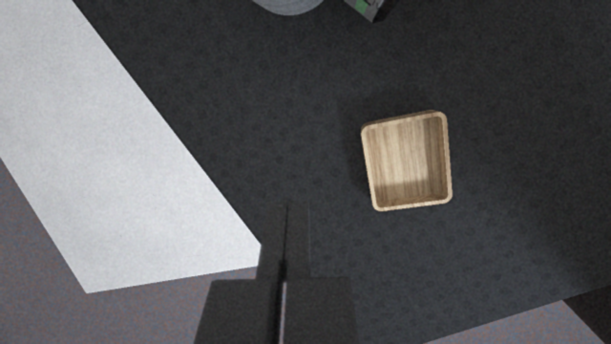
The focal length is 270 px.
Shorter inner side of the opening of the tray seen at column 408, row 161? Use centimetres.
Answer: About 5.4 centimetres
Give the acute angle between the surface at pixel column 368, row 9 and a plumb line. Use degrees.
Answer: About 11°
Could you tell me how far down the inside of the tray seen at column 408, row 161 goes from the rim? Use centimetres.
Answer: About 1.3 centimetres
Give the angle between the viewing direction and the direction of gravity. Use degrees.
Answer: About 21°
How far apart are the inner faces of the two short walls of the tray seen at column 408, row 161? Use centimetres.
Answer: About 6.5 centimetres
